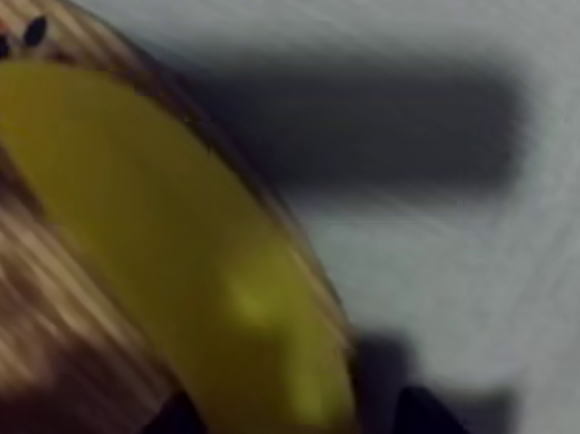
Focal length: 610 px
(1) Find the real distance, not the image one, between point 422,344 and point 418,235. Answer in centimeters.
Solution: 3cm.
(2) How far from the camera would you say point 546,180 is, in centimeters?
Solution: 16cm.
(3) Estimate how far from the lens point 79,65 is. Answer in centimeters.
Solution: 14cm.
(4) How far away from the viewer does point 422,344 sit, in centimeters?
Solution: 17cm.
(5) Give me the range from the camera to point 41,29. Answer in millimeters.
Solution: 138mm.
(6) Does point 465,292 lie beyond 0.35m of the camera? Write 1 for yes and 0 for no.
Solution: 0
